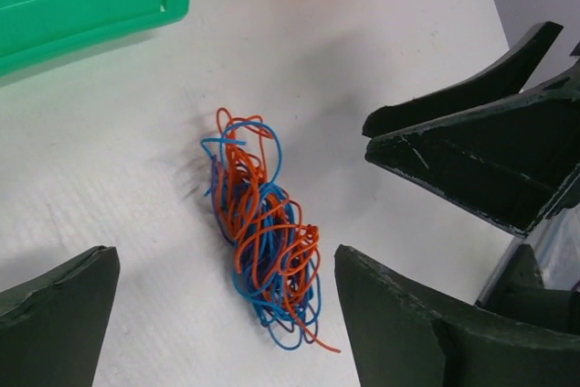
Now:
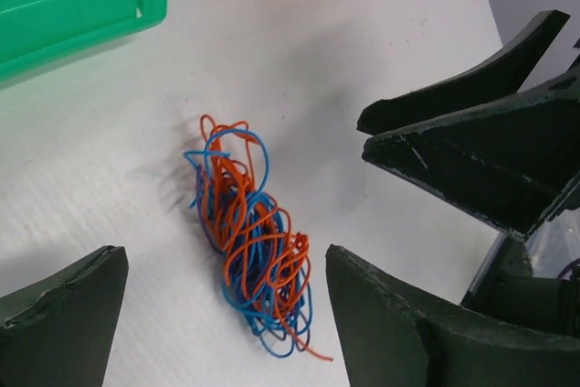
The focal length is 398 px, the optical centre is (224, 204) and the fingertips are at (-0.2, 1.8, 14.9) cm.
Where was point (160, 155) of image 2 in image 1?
[176, 146]
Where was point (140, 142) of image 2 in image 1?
[158, 132]
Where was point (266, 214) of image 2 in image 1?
[277, 204]
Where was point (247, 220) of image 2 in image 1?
[259, 210]
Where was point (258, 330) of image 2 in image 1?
[267, 321]
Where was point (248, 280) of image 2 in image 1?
[259, 269]
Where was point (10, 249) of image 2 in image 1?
[31, 227]
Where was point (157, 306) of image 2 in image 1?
[169, 292]
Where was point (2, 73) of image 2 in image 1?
[35, 56]
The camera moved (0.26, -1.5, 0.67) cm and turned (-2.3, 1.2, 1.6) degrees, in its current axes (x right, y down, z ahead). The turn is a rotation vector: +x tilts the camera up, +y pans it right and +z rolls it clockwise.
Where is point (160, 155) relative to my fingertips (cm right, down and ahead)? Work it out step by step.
Match in image 1: (176, 146)
Lens distortion: small
Without the rotation = (176, 146) rotated by (2.3, -1.2, -1.6) degrees = (165, 131)
Parallax in y = 131 - 155 = -24 px
Pixels from centre = 131 - 204 = -73 px
Depth = (focal length × move down - pixels from centre × move ahead) / parallax = (398 × (-1.5) - (-73) × 0.67) / (-24) = (-597 - (-48.91)) / (-24) = -548.09 / (-24) = 22.8 cm
Right of the camera = (x - centre x) × depth / focal length = (160 - 224) × 22.8 / 398 = -3.7 cm
Down from the camera = (y - centre y) × depth / focal length = (155 - 204) × 22.8 / 398 = -2.8 cm
From the fingertips = (right, down, depth) - fingertips = (-3.7, -2.8, 22.8) - (-0.2, 1.8, 14.9) = (-3.5, -4.6, 7.9) cm
Is that point where the fingertips would close? no
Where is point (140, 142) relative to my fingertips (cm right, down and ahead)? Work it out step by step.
Match in image 1: (158, 132)
Lens distortion: small
Without the rotation = (158, 132) rotated by (2.3, -1.2, -1.6) degrees = (147, 117)
Parallax in y = 117 - 142 = -25 px
Pixels from centre = 117 - 204 = -87 px
Depth = (focal length × move down - pixels from centre × move ahead) / parallax = (398 × (-1.5) - (-87) × 0.67) / (-25) = (-597 - (-58.29)) / (-25) = -538.71 / (-25) = 21.5 cm
Right of the camera = (x - centre x) × depth / focal length = (140 - 224) × 21.5 / 398 = -4.5 cm
Down from the camera = (y - centre y) × depth / focal length = (142 - 204) × 21.5 / 398 = -3.3 cm
From the fingertips = (right, down, depth) - fingertips = (-4.5, -3.3, 21.5) - (-0.2, 1.8, 14.9) = (-4.3, -5.1, 6.6) cm
Is that point where the fingertips would close? no
